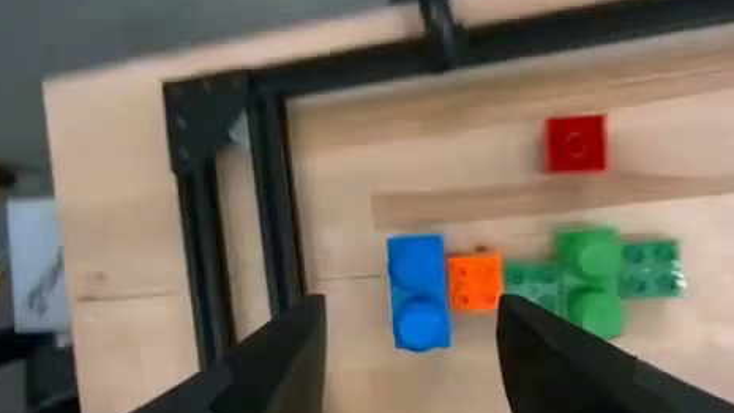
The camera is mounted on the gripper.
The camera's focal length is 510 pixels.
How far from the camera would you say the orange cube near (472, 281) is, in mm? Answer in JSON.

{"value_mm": 303}

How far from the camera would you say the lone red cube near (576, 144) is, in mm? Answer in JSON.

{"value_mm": 288}

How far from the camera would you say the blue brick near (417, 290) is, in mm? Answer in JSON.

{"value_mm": 277}

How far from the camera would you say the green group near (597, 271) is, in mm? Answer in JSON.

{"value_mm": 276}

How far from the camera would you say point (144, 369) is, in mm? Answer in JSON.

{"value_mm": 371}

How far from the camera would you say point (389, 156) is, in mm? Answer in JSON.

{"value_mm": 336}

